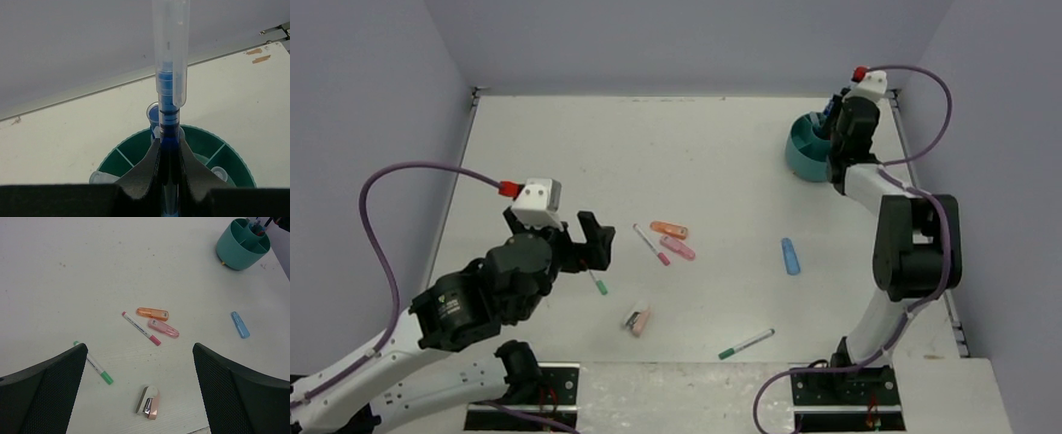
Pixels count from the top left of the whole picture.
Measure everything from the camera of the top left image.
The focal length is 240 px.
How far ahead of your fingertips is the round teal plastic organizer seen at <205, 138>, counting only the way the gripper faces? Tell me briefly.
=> Looks like 4.5 cm.
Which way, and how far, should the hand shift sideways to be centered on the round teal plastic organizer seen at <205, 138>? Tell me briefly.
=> About 3.2 cm to the right, I think.
